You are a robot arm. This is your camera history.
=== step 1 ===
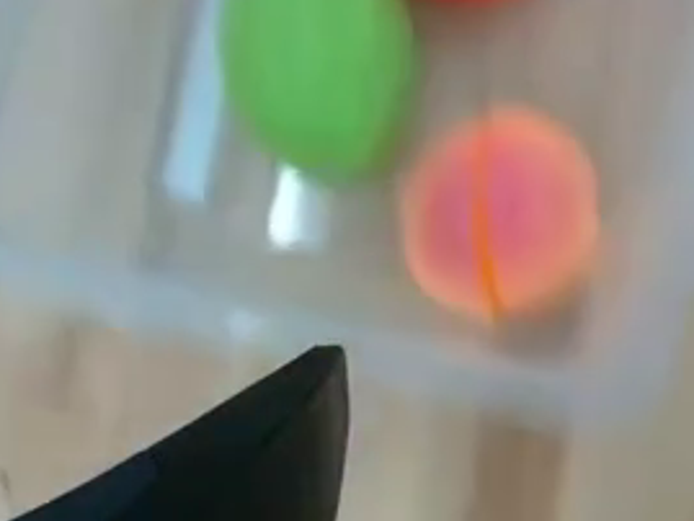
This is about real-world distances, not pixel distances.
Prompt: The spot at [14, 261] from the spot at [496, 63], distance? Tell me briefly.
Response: About 0.150 metres apart.

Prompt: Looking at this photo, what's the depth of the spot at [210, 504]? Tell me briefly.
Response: Roughly 0.070 metres.

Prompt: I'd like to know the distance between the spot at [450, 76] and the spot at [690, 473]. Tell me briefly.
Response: Around 0.138 metres, point to point.

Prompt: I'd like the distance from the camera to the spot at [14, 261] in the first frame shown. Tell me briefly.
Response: 0.254 metres, roughly.

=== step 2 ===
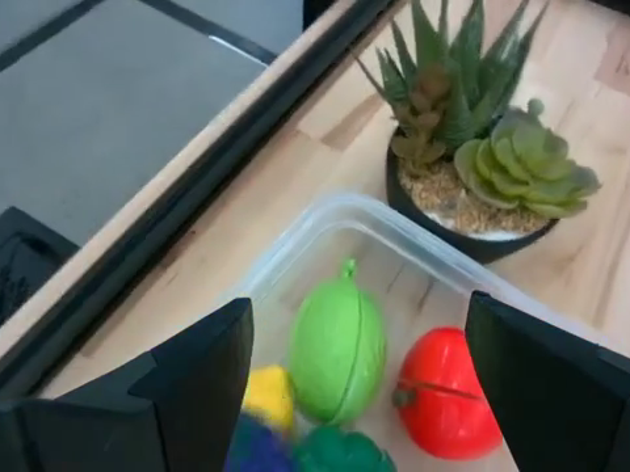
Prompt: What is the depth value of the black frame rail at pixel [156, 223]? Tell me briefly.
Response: Close to 0.251 metres.

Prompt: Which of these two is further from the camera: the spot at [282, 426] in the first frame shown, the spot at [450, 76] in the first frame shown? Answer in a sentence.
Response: The spot at [450, 76] in the first frame shown is further away.

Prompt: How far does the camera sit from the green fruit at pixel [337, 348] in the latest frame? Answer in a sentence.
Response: I'd say 0.192 metres.

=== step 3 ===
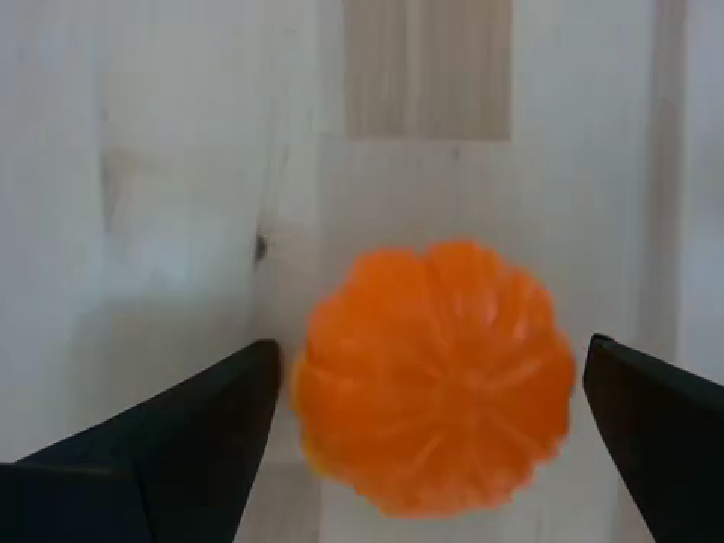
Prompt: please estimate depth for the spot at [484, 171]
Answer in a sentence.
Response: Its depth is about 0.109 metres.

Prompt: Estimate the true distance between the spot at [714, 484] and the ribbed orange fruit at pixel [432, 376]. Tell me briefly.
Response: Best guess: 0.044 metres.

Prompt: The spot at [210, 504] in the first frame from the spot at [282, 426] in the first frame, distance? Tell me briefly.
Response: Somewhere around 0.015 metres.

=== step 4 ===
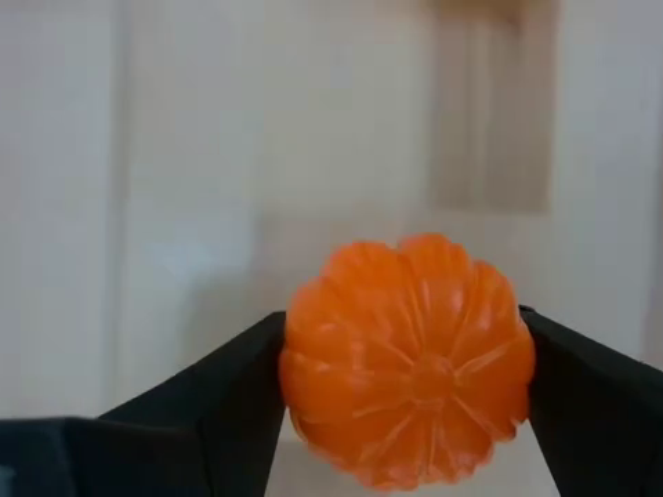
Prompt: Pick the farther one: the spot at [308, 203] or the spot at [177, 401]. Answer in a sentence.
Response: It would be the spot at [308, 203].

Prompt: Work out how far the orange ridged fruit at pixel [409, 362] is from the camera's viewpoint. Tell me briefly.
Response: 0.078 metres from the camera.

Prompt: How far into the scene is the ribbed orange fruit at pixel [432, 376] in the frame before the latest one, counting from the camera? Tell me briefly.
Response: Close to 0.088 metres.

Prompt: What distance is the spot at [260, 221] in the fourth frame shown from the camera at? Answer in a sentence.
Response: Its depth is about 0.134 metres.

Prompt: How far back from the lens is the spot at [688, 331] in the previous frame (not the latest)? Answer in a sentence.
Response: It's about 0.115 metres away.

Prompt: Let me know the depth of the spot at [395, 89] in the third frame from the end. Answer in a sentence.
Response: Its depth is about 0.217 metres.

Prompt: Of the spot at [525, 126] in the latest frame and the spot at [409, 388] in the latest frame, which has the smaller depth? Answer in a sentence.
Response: I'd say the spot at [409, 388] in the latest frame.

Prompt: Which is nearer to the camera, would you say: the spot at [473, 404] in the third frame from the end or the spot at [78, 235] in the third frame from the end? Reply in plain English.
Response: the spot at [473, 404] in the third frame from the end

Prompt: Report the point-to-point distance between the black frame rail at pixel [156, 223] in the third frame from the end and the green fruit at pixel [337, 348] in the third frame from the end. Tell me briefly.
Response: 0.133 metres or so.

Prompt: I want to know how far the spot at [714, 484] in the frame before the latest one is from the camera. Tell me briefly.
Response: Approximately 0.066 metres.

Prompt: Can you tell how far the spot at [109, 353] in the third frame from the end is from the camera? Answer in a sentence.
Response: It's 0.232 metres away.

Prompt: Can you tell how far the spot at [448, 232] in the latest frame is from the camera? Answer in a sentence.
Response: It's 0.132 metres away.

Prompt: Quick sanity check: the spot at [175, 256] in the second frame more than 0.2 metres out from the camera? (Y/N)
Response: Y

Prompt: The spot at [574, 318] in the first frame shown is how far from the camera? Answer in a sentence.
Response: Its depth is about 0.242 metres.

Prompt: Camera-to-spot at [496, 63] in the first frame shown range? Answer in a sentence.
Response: That's 0.244 metres.

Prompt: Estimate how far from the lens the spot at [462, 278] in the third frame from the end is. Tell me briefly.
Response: About 0.194 metres from the camera.

